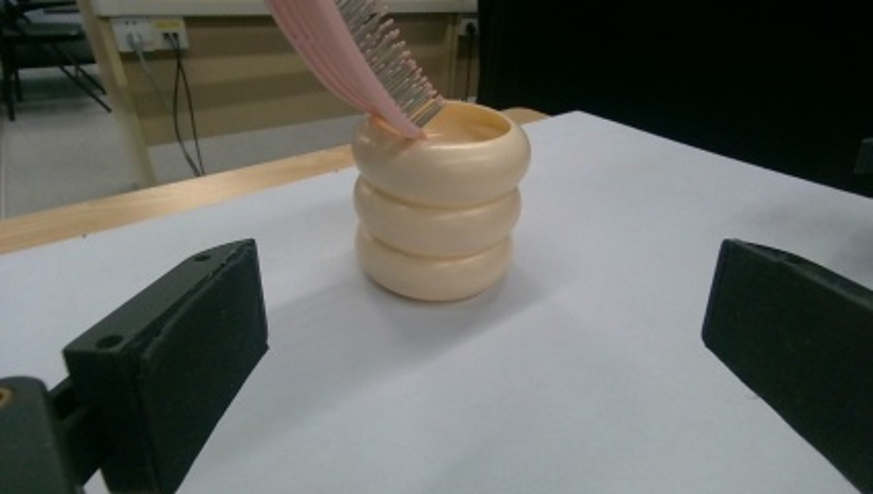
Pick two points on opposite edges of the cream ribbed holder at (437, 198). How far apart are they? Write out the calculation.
True size: about 9.6 cm
Edge pixels: (355, 200), (519, 200)
Size in the image = 519 - 355 = 164 px
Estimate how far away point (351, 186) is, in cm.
40.0
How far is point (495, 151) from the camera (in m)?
0.23
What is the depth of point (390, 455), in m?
0.19
